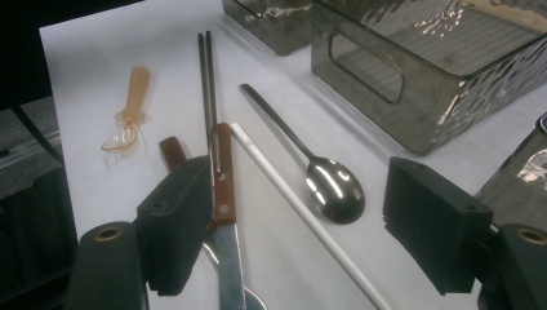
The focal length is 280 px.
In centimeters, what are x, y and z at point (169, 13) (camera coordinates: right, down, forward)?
(-15.3, -20.9, 41.3)

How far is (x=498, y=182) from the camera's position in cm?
16.8

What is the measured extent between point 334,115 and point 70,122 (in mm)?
260

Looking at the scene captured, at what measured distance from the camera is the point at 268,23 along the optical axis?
31.0 centimetres

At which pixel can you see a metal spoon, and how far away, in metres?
[336, 187], 0.199 metres

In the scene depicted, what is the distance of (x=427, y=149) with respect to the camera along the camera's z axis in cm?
21.5

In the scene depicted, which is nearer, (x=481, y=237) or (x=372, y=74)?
(x=481, y=237)

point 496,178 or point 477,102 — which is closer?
point 496,178

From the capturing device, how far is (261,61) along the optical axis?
322mm

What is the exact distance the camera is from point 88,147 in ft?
0.834

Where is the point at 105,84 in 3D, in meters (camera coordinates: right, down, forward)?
(-0.189, -0.079, 0.314)

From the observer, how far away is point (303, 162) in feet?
0.749

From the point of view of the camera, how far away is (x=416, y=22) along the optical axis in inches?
13.57

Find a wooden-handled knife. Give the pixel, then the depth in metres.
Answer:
(222, 175), 0.212 metres

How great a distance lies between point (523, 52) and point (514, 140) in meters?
0.081

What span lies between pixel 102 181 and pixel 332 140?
0.194 metres

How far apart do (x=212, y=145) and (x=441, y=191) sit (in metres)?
0.191

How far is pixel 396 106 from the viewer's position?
0.213 m

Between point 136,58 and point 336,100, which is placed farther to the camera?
point 136,58
